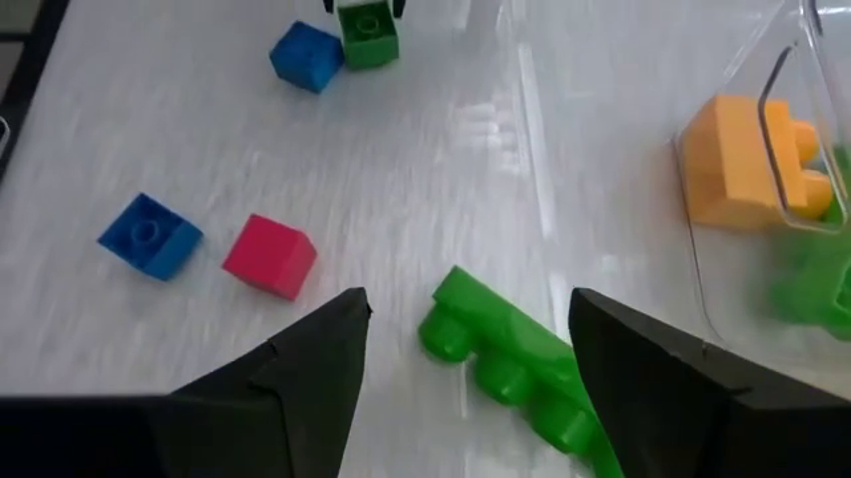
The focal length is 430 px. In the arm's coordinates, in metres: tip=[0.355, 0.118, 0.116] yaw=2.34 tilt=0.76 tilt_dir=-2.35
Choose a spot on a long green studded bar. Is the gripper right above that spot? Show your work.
Long green studded bar: pixel (512, 359)
Going straight down, the gripper lands at: (454, 361)
Error right in the picture: about 0.025 m
Error up in the picture: about 0.000 m
Picture right, in the arm's axes = (cos(yaw), sin(yaw)) = (cos(2.34), sin(2.34)) = (-0.696, 0.718)
Picture up, in the arm's axes = (-sin(yaw), cos(yaw)) = (-0.718, -0.696)
Move = error right * picture right + error up * picture up = 0.025 * (-0.696, 0.718) + 0.000 * (-0.718, -0.696) = (-0.017, 0.018) m
Target = tip + move = (0.355, 0.118) + (-0.017, 0.018) = (0.338, 0.136) m
Distance to move = sqrt((-0.017)^2 + 0.018^2) = 0.025 m
Lined up (within 0.02 m)? 0.025 >= 0.02, so no
